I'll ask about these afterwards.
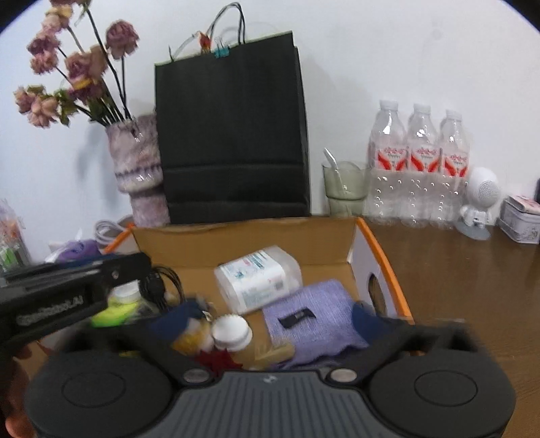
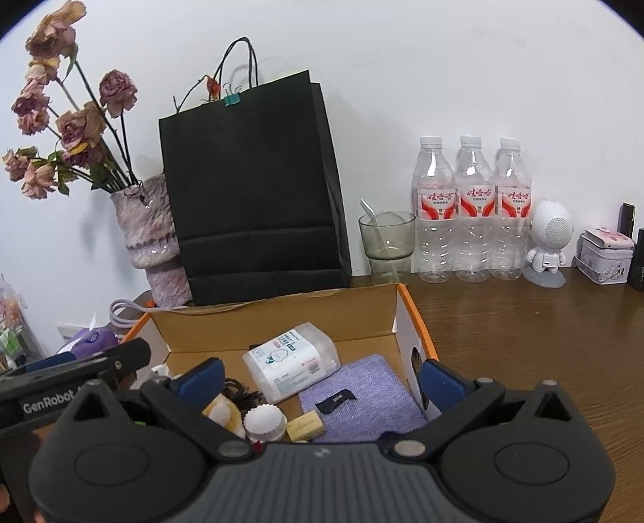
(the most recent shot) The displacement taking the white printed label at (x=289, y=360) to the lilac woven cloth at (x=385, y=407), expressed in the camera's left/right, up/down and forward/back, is 3.4 inches right, 1.6 inches down and 0.8 inches back.
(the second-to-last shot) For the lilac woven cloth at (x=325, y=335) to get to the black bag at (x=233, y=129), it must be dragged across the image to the left.
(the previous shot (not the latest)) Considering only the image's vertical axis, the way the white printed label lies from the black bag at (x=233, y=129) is down.
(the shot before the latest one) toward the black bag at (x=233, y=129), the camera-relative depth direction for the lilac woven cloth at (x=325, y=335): farther
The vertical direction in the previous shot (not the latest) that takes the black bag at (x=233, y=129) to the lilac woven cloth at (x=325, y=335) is down.
